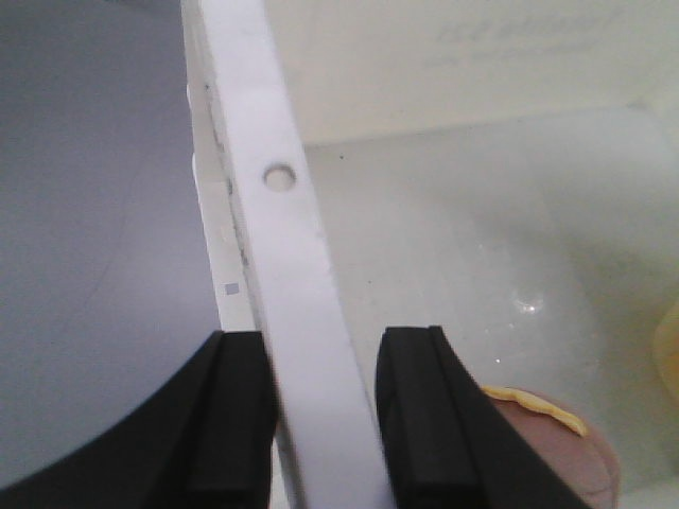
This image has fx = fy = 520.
The surface at <265, 68> sits 0.12 meters from the camera.
The surface at <463, 424> sits 0.08 meters from the camera.
The surface at <581, 145> has a depth from the camera of 0.40 meters.
Along the camera's viewing axis, the surface at <220, 139> is 0.12 meters out.
Measured in 3D, the distance from the surface at <463, 424> to the surface at <581, 145> is 0.38 meters.
In this image, the depth of the surface at <220, 243> is roughly 0.30 meters.
